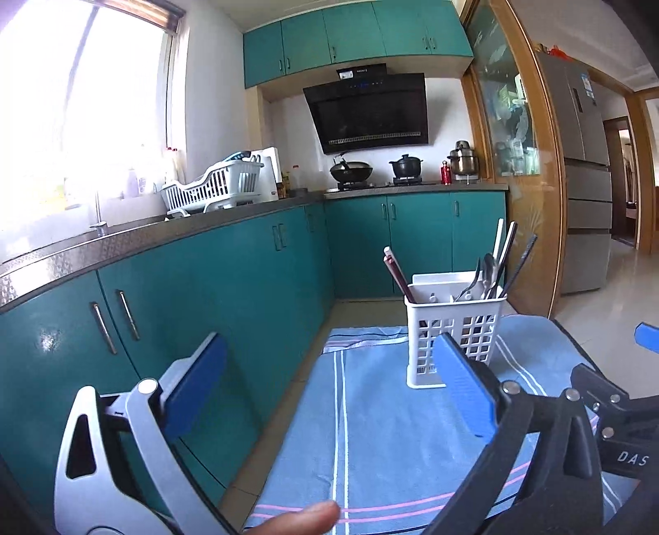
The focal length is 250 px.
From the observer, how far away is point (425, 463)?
22.1 centimetres

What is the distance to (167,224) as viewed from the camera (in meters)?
0.454

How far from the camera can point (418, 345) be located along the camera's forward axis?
335mm

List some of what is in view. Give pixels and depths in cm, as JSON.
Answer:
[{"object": "white dish rack", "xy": [214, 185], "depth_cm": 86.0}]

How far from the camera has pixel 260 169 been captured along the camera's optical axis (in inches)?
39.76

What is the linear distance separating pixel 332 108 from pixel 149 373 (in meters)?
1.969

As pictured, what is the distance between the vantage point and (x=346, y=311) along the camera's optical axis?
1.714m

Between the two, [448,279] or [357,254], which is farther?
[357,254]

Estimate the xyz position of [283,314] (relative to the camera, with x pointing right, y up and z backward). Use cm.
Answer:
(-19.0, -21.8, -102.4)

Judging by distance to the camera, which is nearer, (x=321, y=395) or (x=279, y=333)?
(x=321, y=395)

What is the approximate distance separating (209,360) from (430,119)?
2324 millimetres

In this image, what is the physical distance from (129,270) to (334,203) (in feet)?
4.693

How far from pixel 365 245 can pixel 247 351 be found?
1.160m

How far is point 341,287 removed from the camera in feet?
6.025

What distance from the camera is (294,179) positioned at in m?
1.810

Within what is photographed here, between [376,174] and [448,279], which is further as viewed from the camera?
[376,174]

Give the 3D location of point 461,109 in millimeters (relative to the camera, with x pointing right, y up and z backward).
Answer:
(1162, 1343, -1718)

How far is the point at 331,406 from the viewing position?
0.350 metres
